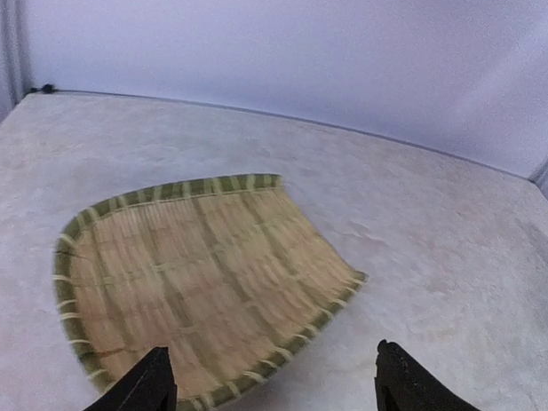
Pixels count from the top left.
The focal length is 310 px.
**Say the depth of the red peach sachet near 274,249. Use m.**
not in view

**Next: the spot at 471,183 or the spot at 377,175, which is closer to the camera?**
the spot at 377,175

